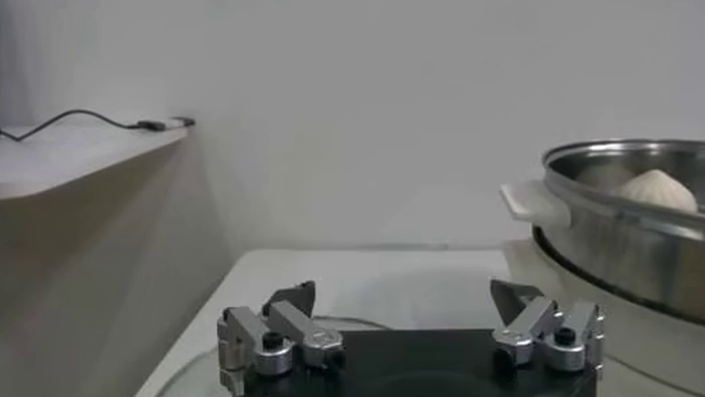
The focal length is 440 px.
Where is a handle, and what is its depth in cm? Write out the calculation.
Position in the image: (534, 205)
Edge pixels: (505, 203), (564, 203)
Span in pixels = 564 - 505 = 59 px
Actual span ≈ 4.8 cm
Depth = focal length × actual span / span in pixels = 440 × 4.8 / 59 = 35.8 cm
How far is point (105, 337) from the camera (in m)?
0.880
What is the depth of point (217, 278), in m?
0.827
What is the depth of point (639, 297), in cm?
31.0
